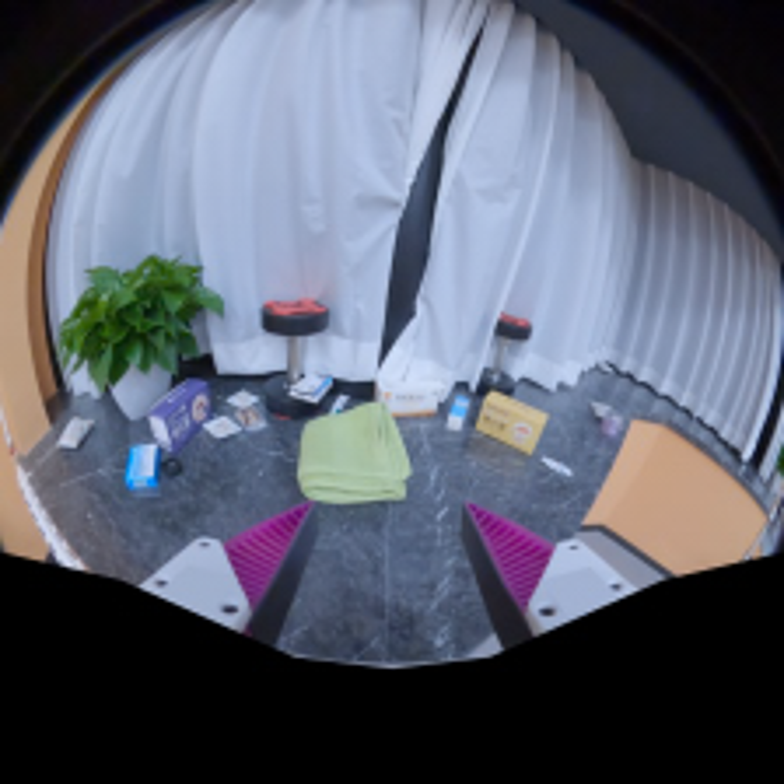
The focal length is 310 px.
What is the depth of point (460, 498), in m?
0.571
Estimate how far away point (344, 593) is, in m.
0.364
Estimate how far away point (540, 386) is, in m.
1.140
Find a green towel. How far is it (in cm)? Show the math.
Position in the image: (358, 456)
Edges: (302, 453), (404, 453)
Size in pixels = 404 - 302 = 102 px
Physical size ≈ 19.4 cm
Distance from the camera = focal length · physical size / size in pixels = 310 · 19.4 / 102 = 59.0 cm
